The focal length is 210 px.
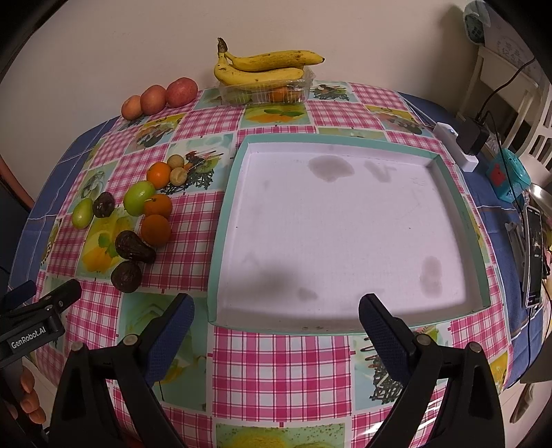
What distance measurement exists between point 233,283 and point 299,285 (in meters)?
0.062

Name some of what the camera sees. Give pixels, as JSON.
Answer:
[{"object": "white adapter", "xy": [455, 146]}, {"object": "phone", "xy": [533, 255]}]

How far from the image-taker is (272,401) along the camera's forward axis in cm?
14.1

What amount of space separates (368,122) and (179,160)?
0.312 metres

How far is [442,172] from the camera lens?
0.227 m

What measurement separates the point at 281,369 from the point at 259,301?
6.6 cm

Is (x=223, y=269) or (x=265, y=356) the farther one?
(x=223, y=269)

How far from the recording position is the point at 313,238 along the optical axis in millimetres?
211

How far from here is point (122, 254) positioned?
0.195 metres

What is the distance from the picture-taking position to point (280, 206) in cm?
23.2

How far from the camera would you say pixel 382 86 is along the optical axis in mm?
403

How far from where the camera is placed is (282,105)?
0.347m

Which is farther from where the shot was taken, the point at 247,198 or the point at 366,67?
the point at 366,67

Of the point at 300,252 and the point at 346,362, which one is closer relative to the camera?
the point at 346,362

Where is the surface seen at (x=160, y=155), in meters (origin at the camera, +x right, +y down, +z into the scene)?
(-0.195, -0.139, 0.303)

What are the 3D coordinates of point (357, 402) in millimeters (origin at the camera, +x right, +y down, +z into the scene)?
(73, 147, 134)

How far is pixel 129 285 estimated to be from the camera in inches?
7.02

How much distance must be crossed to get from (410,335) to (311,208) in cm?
17.9
